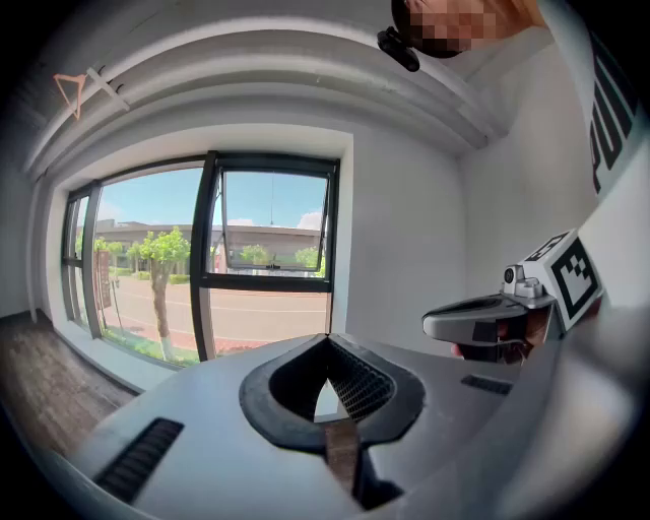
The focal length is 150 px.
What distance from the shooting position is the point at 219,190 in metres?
0.934

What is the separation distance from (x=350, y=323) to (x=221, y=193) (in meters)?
1.240

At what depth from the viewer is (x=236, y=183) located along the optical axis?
98.4cm

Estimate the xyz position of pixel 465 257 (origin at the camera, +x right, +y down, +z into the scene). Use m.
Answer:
(1.088, -0.026, 0.947)

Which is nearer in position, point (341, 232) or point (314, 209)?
point (341, 232)

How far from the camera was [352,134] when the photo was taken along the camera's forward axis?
72.7 centimetres

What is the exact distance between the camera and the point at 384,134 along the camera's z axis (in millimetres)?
770

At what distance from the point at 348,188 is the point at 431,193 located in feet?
1.894

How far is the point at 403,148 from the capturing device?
0.801m

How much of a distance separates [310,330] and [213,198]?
1187 millimetres

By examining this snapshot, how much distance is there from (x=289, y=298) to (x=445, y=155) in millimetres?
1677

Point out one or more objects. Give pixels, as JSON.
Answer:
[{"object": "hanger", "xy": [77, 92]}, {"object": "top pane tilted open", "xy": [273, 233]}]

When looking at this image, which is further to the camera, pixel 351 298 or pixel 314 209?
pixel 314 209

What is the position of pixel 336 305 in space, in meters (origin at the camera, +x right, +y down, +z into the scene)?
(0.068, 0.271, 0.912)

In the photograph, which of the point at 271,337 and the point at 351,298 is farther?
the point at 271,337

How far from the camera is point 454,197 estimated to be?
36.12 inches

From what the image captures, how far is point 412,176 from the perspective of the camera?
81.6 centimetres

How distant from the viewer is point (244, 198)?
3.321 ft
